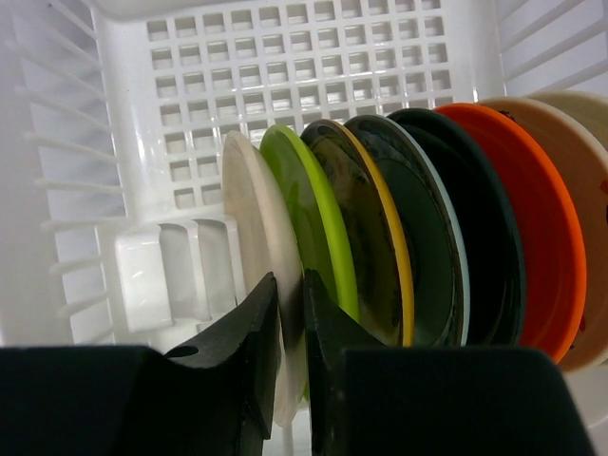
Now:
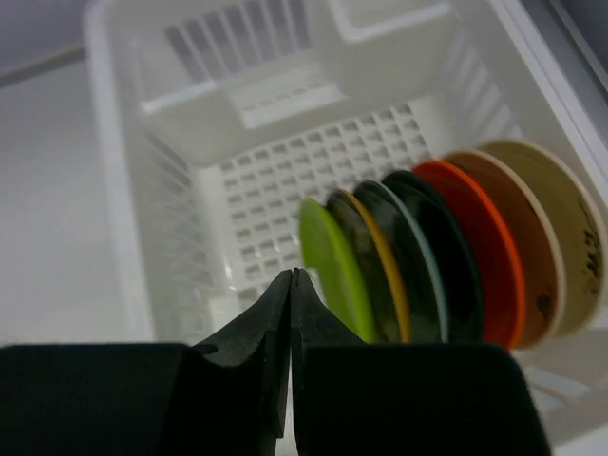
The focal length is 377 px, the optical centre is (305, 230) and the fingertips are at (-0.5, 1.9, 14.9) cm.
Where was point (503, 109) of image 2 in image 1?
[594, 42]
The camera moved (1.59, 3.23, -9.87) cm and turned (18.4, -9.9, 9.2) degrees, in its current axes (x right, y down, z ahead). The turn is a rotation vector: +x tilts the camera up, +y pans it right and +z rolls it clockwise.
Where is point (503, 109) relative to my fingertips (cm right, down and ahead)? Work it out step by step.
Match in image 1: (594, 42)
Lens distortion: small
Corrected for the turn = (594, 42) rotated by (-18.4, 9.9, -9.2) degrees = (639, 112)
Shift in x = 639 - 503 = 136 px
Pixels from centre = 639 - 305 = 334 px
Depth = (focal length * move right - pixels from centre * move ahead) / shift = (377 * 1.59 - 334 * (-9.87)) / 136 = (599.43 - (-3296.58)) / 136 = 3896.01 / 136 = 28.6 cm
Right of the camera: about 15.2 cm
Down from the camera: about -9.3 cm
Offset = (right, down, depth) - fingertips = (15.2, -9.3, 28.6) - (-0.5, 1.9, 14.9) = (15.7, -11.2, 13.7) cm
Is that point where the fingertips would close? no
